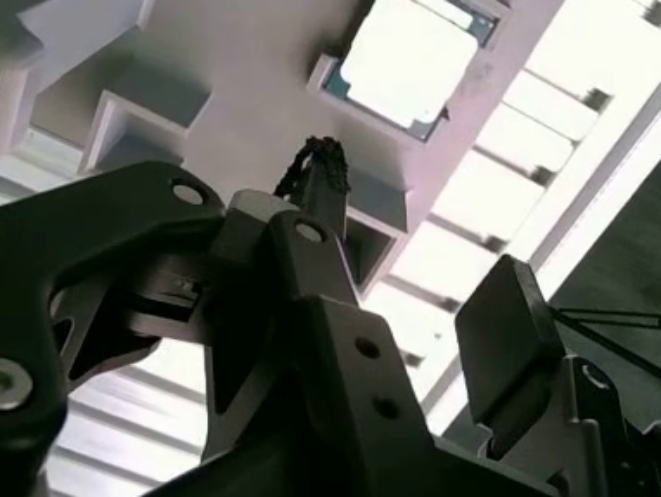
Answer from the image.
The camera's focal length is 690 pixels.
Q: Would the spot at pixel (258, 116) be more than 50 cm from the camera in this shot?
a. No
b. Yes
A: a
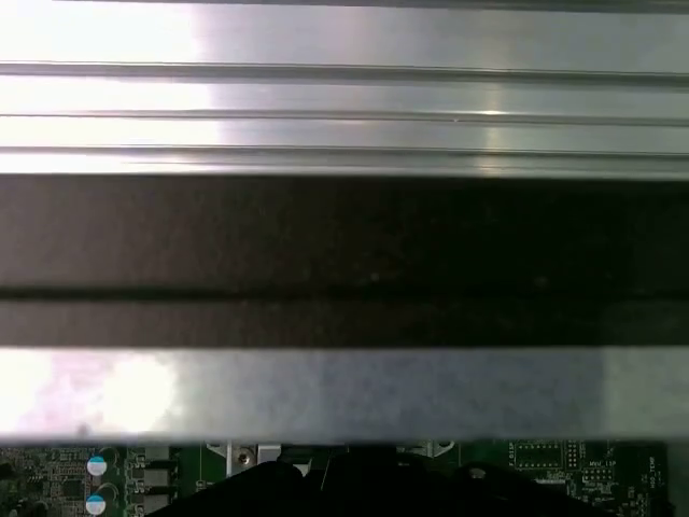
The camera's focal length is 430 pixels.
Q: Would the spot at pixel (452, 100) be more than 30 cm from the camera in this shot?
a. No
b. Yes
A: a
